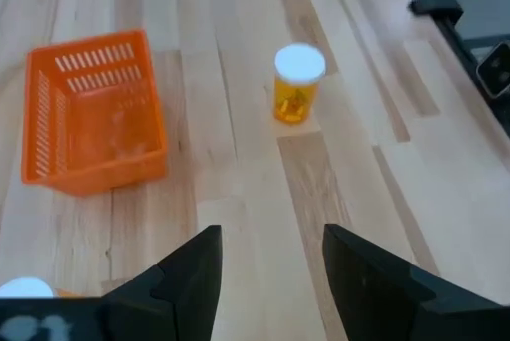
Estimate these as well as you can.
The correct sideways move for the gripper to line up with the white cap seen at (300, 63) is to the right.
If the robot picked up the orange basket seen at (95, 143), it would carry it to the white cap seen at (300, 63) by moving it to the right in the frame.
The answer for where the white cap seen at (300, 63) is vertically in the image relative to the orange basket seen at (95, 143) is up.
